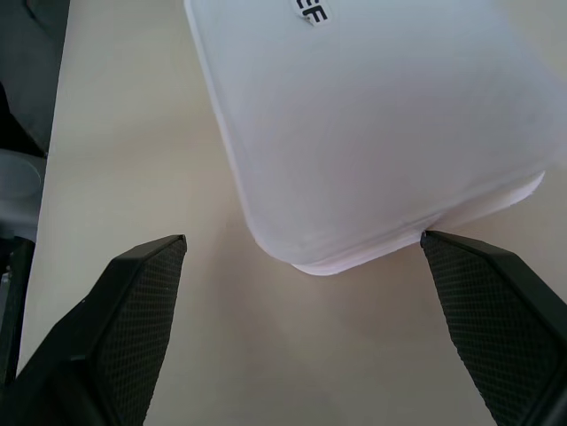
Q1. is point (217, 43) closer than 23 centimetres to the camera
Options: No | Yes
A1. Yes

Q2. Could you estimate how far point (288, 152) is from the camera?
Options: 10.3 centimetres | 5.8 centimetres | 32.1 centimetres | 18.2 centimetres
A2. 10.3 centimetres

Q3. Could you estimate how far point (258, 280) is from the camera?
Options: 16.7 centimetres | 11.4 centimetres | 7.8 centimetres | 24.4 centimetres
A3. 11.4 centimetres

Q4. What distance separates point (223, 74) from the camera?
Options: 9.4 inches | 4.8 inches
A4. 4.8 inches

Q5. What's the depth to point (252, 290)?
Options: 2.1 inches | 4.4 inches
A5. 4.4 inches

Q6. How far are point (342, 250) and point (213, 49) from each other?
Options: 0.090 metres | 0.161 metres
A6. 0.090 metres

